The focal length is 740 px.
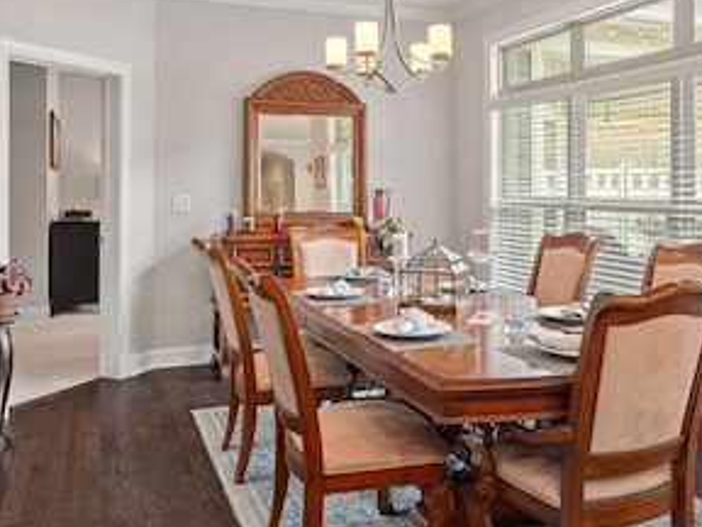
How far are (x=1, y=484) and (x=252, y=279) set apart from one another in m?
1.80

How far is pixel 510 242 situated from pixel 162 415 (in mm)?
2742

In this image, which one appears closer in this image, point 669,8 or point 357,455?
point 357,455

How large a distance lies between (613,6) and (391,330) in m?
2.78

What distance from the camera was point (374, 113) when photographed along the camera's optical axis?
19.1ft

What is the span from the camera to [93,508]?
3.15 m

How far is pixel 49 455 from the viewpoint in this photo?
3.76m

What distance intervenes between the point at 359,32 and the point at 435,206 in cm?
271

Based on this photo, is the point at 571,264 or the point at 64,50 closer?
the point at 571,264

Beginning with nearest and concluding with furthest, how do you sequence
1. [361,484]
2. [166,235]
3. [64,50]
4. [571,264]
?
[361,484], [571,264], [64,50], [166,235]

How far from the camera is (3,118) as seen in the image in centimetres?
416

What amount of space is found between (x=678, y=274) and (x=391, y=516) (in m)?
1.54

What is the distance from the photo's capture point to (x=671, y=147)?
3.84m

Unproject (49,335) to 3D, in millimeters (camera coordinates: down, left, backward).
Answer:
(601, 2626, -6715)

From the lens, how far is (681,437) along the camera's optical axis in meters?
2.14

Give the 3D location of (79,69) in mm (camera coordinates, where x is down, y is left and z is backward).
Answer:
(-1240, 1713, -4666)

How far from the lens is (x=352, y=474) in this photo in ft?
7.59

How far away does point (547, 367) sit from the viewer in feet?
6.98

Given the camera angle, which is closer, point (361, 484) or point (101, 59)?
point (361, 484)

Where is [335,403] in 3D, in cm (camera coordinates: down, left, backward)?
(54, 6, -297)

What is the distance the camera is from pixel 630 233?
4.21 m

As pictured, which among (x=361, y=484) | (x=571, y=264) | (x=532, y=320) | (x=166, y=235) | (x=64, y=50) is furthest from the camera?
(x=166, y=235)

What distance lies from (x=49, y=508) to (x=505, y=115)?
3893 mm
